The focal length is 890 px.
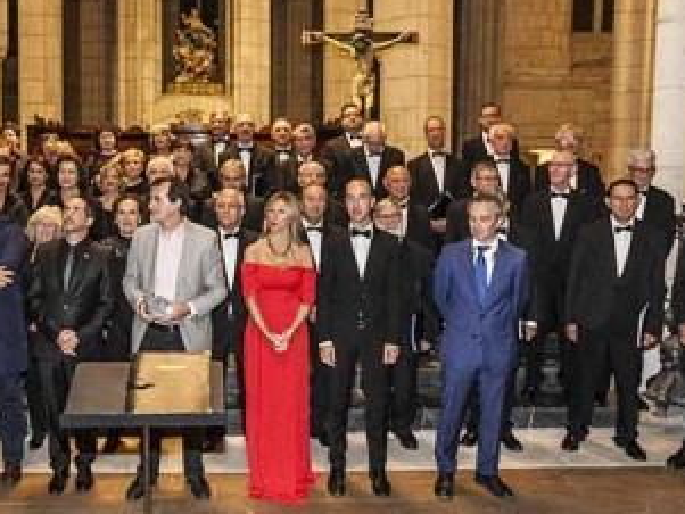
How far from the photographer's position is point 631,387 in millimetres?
5978

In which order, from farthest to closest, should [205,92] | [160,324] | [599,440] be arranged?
[205,92], [599,440], [160,324]

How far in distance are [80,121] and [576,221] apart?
17582mm

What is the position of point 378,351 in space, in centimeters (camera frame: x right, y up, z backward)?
(19, -53, -517)

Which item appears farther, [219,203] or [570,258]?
[570,258]

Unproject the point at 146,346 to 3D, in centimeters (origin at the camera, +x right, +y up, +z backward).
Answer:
(-109, -50, -488)

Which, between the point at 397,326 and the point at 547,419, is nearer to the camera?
the point at 397,326

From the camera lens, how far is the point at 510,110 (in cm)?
2287

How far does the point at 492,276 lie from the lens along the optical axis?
5023 millimetres

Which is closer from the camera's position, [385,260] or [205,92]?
[385,260]

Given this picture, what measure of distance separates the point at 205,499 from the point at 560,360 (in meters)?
3.00

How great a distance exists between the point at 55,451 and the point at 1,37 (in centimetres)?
902

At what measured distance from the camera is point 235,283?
530 cm

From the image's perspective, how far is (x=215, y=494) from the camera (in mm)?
4960

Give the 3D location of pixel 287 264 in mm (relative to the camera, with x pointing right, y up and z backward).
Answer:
(-302, -41, -4780)

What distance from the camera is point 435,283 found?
17.1ft

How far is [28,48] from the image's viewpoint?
46.6 ft

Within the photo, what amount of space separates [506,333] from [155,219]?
2.04 meters

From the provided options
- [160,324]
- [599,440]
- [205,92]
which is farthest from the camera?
[205,92]

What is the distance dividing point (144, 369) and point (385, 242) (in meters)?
2.33

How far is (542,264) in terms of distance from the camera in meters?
6.48

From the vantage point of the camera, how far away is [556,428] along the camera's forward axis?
21.4 ft

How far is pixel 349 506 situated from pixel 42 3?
39.5ft
